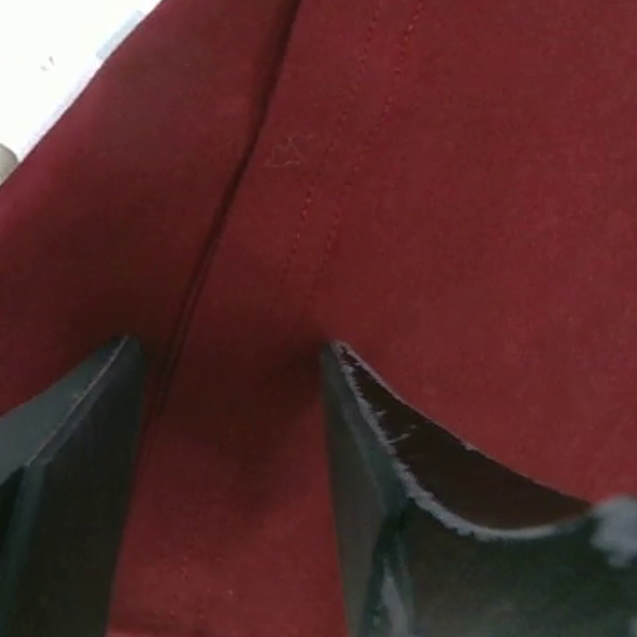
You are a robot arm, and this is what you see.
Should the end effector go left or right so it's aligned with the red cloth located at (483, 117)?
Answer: right
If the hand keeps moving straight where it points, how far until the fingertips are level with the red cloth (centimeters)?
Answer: 2.9
